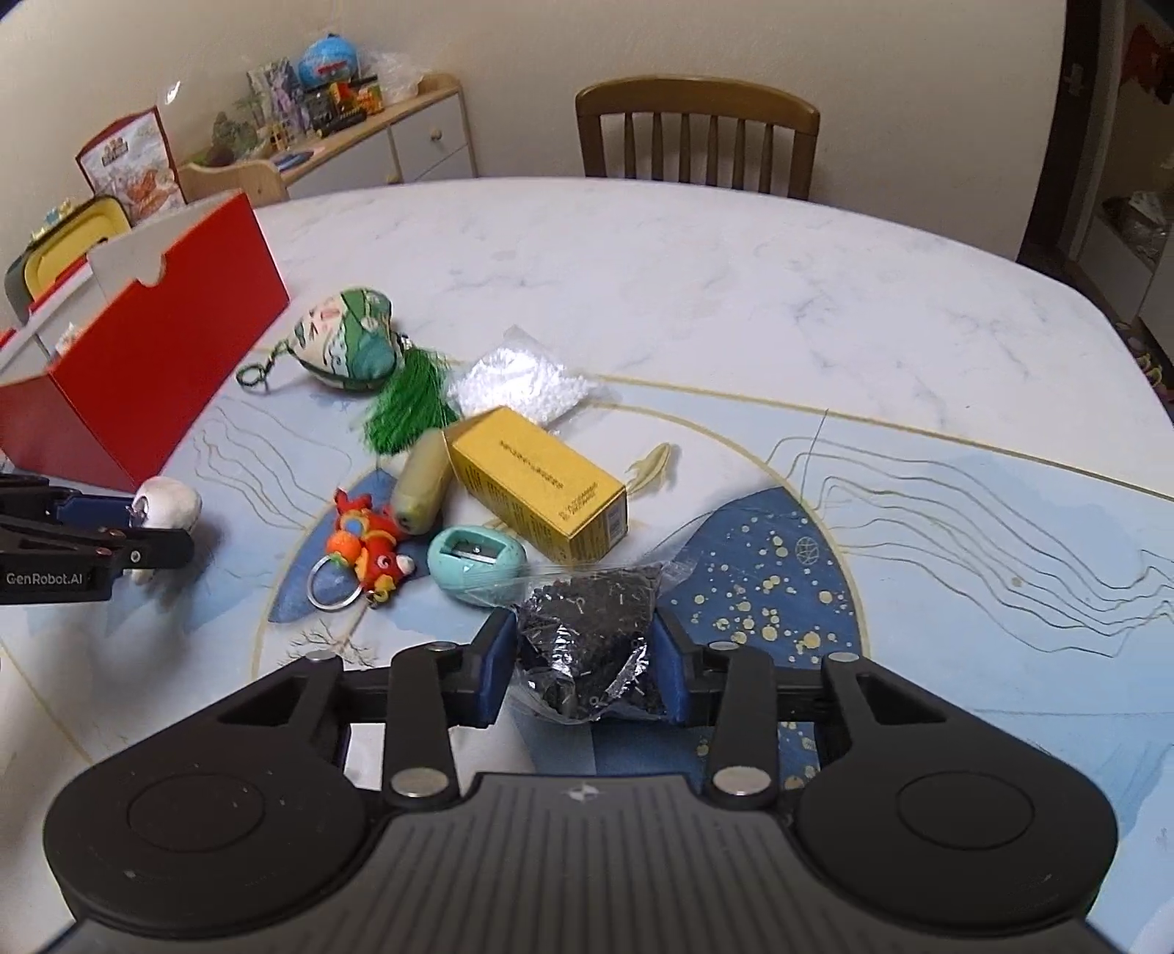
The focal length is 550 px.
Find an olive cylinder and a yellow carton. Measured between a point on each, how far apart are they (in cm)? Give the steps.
Olive cylinder: pixel (423, 485), depth ≈ 21.7 cm
Yellow carton: pixel (540, 485), depth ≈ 20.2 cm
Offset in the image plane ≈ 4.9 cm
Depth offset = 21.7 - 20.2 = 1.5 cm
Distance = sqrt(offset in the image plane^2 + depth offset^2) = sqrt(4.9^2 + 1.5^2) = 5.1 cm
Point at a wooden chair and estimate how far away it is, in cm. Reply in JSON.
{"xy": [700, 97], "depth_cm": 78.2}
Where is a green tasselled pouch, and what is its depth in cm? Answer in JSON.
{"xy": [349, 346], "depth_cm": 27.7}
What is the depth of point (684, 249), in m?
0.370
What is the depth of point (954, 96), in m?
0.663
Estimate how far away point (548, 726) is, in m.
0.176
